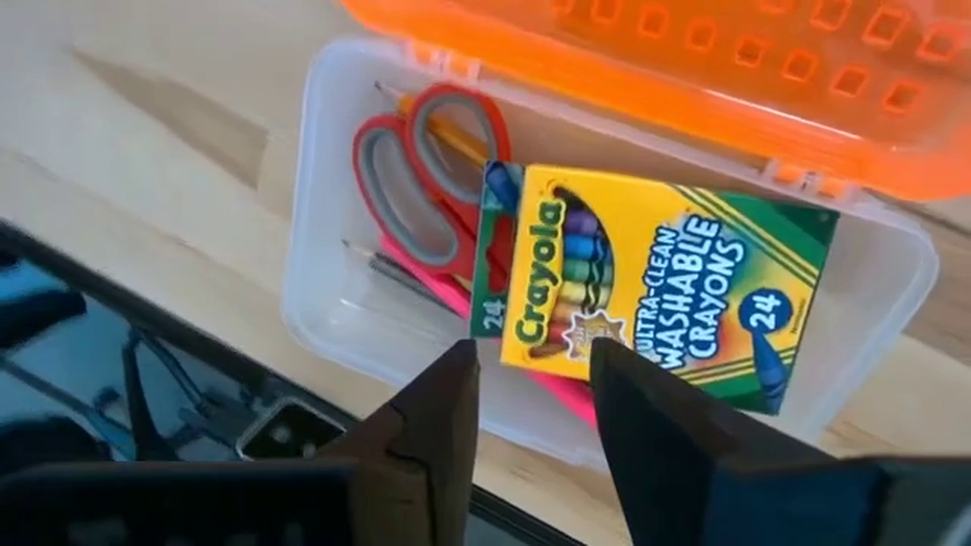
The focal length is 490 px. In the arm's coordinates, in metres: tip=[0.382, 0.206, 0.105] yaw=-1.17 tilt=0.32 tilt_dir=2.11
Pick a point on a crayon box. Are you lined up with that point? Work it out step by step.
Crayon box: at (645, 291)
Where the gripper would land: (586, 257)
Gap right in the picture ≈ 0.020 m
Gap up in the picture ≈ -0.009 m
Picture right, in the arm's axes = (cos(yaw), sin(yaw)) = (cos(-1.17), sin(-1.17)) = (0.390, -0.921)
Picture up, in the arm's axes = (-sin(yaw), cos(yaw)) = (0.921, 0.390)
Move = gap right · picture right + gap up · picture up = 0.020 · (0.390, -0.921) + (-0.009) · (0.921, 0.390) = (0.000, -0.022) m
Goal = tip + move = (0.382, 0.206) + (0.000, -0.022) = (0.382, 0.184) m
Distance to move = √(0.000² + (-0.022)²) = 0.022 m
Lined up (within 0.02 m)? 0.022 ≥ 0.02, so no
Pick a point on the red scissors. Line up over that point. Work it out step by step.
Red scissors: at (425, 160)
Where the gripper would land: (586, 257)
Gap right in the picture ≈ -0.075 m
Gap up in the picture ≈ 0.023 m
Picture right, in the arm's axes = (cos(yaw), sin(yaw)) = (cos(-1.17), sin(-1.17)) = (0.390, -0.921)
Picture up, in the arm's axes = (-sin(yaw), cos(yaw)) = (0.921, 0.390)
Move = gap right · picture right + gap up · picture up = -0.075 · (0.390, -0.921) + 0.023 · (0.921, 0.390) = (-0.008, 0.078) m
Goal = tip + move = (0.382, 0.206) + (-0.008, 0.078) = (0.374, 0.284) m
Distance to move = √((-0.008)² + 0.078²) = 0.078 m
Lined up already (within 0.02 m)? 0.078 ≥ 0.02, so no
